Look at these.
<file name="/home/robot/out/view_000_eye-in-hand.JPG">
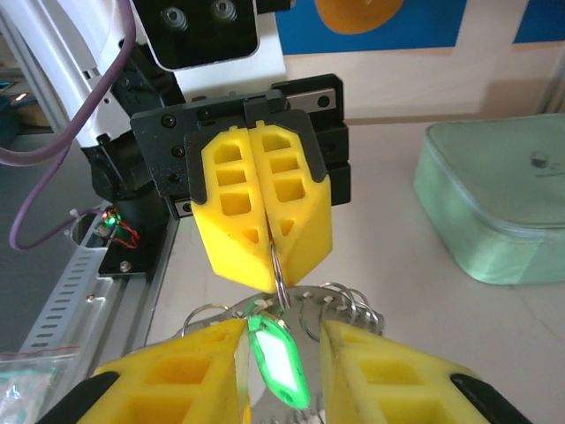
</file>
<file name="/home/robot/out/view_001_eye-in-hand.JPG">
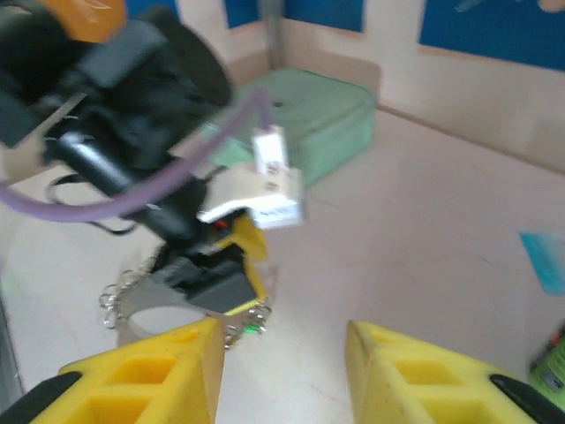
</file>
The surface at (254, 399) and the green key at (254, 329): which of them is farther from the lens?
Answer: green key at (254, 329)
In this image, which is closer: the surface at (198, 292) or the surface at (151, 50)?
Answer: surface at (151, 50)
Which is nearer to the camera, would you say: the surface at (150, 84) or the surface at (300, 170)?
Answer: surface at (150, 84)
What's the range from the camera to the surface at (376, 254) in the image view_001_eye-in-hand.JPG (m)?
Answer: 0.432
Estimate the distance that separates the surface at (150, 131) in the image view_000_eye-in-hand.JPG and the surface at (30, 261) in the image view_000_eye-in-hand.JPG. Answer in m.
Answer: 0.414
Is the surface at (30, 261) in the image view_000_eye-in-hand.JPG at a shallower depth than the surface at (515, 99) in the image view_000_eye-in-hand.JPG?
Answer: yes
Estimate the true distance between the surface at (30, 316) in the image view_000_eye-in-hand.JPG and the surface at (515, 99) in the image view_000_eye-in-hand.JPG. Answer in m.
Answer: 0.919
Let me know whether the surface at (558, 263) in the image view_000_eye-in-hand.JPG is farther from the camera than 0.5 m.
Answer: no
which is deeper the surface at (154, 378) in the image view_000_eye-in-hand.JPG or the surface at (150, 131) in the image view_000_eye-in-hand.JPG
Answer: surface at (150, 131) in the image view_000_eye-in-hand.JPG
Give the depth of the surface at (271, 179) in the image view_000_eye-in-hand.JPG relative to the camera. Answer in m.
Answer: 0.125
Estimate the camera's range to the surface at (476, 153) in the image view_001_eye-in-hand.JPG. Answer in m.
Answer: 0.568
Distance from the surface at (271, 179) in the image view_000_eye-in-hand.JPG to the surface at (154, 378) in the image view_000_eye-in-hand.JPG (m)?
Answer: 0.076
